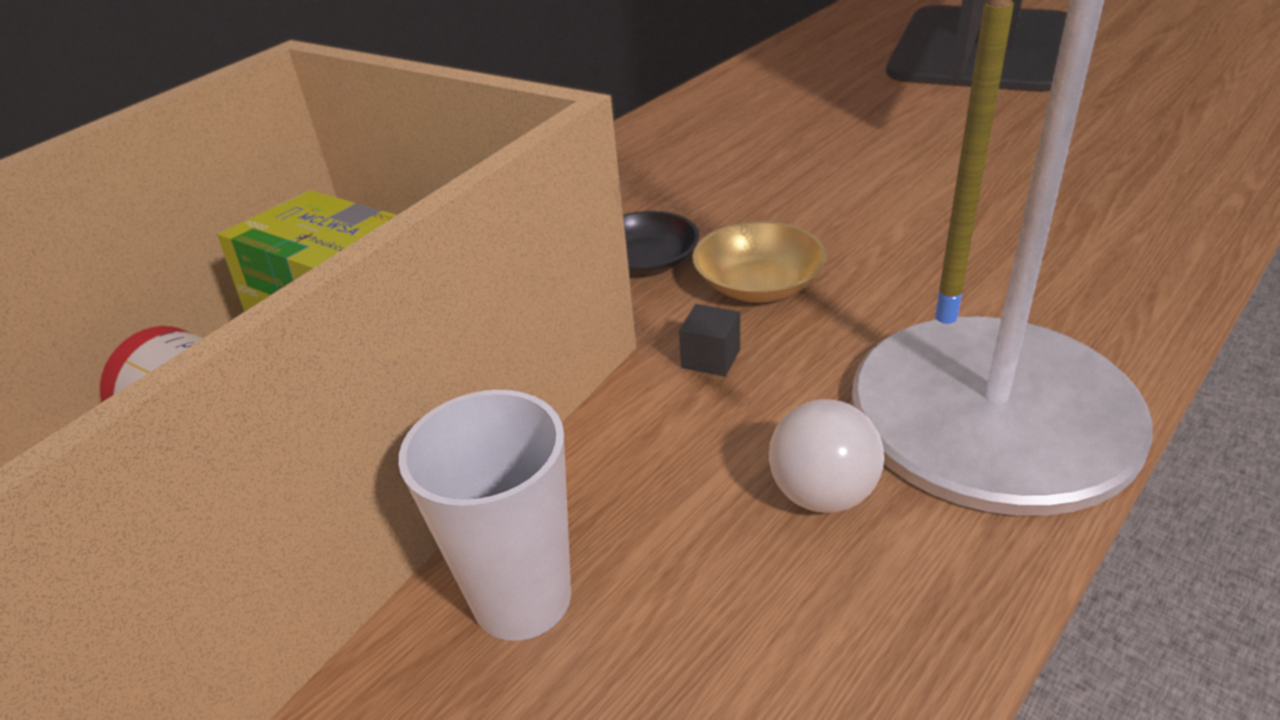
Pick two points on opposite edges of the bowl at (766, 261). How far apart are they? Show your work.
Physical size ≈ 9.1 cm
Opposite edges: (693, 261), (825, 261)
Size in pixels = 825 − 693 = 132 px
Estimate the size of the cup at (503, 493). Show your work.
Physical size ≈ 11.3 cm
Opposite edges: (456, 398), (564, 613)
Size in pixels = √((564 − 456)² + (613 − 398)²) = 241 px
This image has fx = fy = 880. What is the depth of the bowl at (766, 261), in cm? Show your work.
Distance from the camera = focal length × physical size / size in pixels = 880 × 9.1 / 132 = 60.7 cm
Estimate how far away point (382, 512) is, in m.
0.410
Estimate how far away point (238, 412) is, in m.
0.326
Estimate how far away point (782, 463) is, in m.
0.430
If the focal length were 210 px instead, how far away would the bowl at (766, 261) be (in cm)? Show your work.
Distance from the camera = focal length × physical size / size in pixels = 210 × 9.1 / 132 = 14.5 cm
